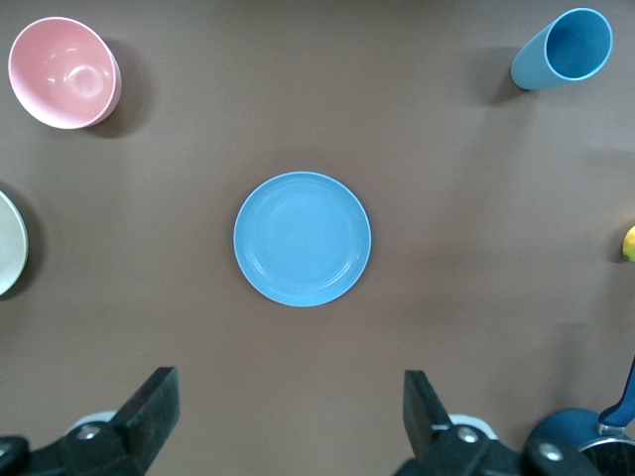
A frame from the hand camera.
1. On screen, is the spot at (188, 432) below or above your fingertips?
below
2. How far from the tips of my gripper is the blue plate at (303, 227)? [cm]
approximately 41.7 centimetres
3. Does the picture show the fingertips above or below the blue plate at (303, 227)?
below
